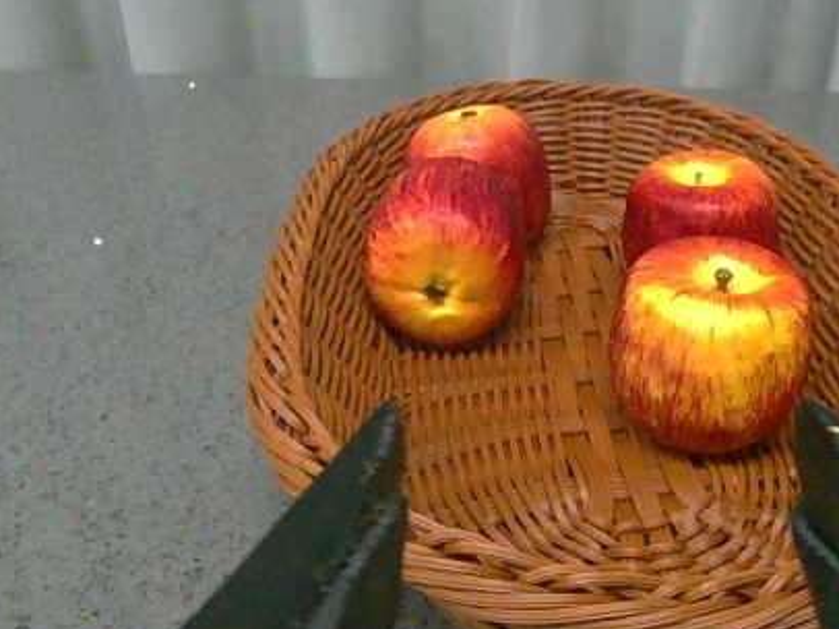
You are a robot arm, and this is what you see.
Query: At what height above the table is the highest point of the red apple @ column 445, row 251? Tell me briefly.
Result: Its top is 7.8 centimetres up.
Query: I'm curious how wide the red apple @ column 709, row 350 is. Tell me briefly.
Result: 6.5 centimetres, roughly.
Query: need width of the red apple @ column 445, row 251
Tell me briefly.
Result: Roughly 6.1 centimetres.
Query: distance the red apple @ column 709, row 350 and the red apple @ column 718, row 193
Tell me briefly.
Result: ~9.5 centimetres
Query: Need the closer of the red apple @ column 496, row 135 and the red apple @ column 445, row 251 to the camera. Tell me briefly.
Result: It's the red apple @ column 445, row 251.
